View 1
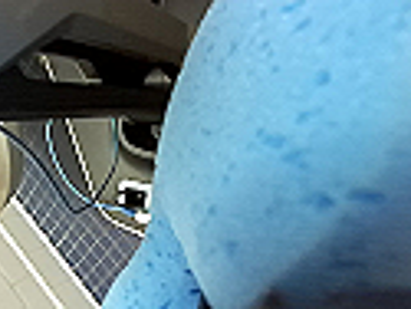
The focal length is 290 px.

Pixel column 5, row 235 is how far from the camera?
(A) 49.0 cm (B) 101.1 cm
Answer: B
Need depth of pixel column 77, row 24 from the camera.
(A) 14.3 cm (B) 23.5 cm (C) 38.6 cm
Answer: A
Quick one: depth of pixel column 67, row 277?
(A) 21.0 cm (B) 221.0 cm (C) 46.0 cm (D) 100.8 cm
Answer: D
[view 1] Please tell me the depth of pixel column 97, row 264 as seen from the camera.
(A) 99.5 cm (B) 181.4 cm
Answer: A
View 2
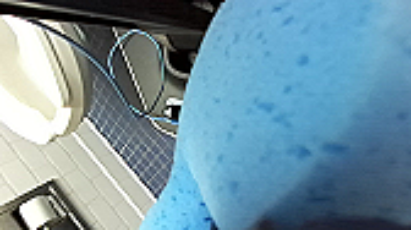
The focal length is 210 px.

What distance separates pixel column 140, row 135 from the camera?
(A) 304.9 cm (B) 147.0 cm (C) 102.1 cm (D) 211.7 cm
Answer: C
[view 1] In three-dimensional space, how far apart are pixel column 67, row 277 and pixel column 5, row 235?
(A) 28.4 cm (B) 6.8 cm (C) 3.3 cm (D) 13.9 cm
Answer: A
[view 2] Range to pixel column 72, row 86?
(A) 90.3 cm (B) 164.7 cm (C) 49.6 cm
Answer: C
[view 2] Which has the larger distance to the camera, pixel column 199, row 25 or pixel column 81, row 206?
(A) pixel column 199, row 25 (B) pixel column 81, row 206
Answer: B
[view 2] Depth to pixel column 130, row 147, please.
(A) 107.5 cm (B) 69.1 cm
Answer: A
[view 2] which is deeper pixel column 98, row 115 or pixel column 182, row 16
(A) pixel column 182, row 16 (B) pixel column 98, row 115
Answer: B
